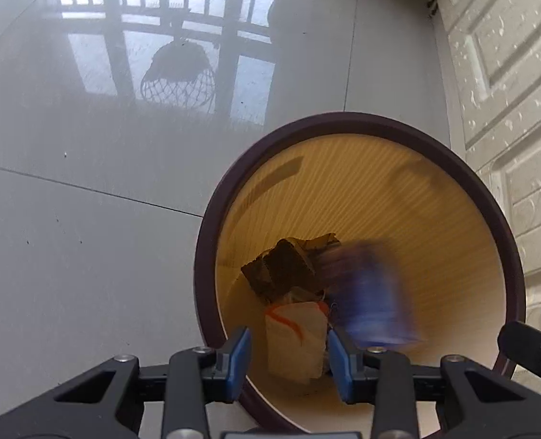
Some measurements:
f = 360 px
<question>Work out how far the glossy tiled floor at pixel (x=52, y=214) is from the camera's viewpoint.</question>
<answer>roughly 0.452 meters</answer>
<question>Does the camera see the point at (x=198, y=363) at a greater distance than the point at (x=136, y=87)?</question>
<answer>no</answer>
<question>Estimate how far from the lens the point at (x=487, y=101) is.</question>
<answer>roughly 0.490 meters</answer>
<question>Give me the range from the camera to the point at (x=188, y=360).</question>
<answer>roughly 0.094 meters</answer>
